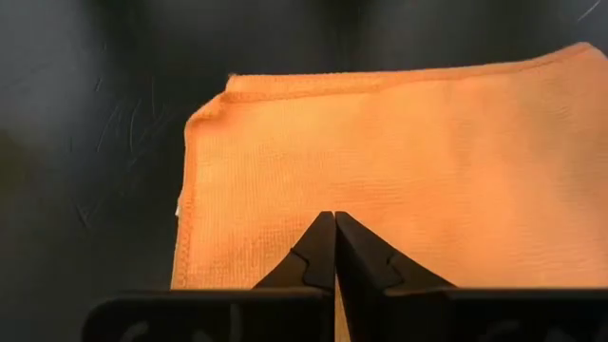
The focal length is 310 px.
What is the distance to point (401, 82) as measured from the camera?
164 mm

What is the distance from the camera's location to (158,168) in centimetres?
14.1

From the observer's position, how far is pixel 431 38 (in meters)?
0.177

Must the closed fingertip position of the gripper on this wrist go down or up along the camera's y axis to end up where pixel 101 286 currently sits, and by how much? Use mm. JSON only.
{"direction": "down", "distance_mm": 24}

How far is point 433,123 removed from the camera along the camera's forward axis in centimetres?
15.2

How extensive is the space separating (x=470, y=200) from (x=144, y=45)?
0.195m

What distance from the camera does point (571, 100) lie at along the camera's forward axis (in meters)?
0.154

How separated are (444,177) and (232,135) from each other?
10.2cm

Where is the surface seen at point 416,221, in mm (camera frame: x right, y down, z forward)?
(47, 20, 130)

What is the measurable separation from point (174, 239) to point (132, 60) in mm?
114

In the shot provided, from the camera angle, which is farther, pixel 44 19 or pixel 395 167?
pixel 44 19

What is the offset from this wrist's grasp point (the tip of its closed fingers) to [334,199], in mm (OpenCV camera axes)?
(2, -8, 26)

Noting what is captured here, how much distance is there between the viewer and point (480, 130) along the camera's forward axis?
150 millimetres

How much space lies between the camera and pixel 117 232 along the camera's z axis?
0.128m

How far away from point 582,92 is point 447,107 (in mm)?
69

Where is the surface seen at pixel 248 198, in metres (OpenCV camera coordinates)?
(-0.026, 0.011, 0.137)

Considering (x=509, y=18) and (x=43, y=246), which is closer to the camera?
(x=43, y=246)

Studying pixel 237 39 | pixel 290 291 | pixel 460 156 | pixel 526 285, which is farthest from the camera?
pixel 237 39

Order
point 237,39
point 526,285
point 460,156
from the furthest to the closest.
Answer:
point 237,39 → point 460,156 → point 526,285

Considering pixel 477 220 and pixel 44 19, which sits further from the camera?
pixel 44 19

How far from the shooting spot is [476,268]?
0.401ft

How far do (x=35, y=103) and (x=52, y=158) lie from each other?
0.135ft

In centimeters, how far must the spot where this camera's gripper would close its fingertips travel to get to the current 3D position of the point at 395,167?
4.9

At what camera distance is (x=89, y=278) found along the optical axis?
119 mm

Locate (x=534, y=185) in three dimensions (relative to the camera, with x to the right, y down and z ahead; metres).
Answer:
(0.103, 0.005, 0.137)

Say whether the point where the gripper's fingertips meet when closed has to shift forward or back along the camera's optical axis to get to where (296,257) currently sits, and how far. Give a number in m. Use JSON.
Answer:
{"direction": "back", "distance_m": 0.039}

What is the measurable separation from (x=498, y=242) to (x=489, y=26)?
0.131 m
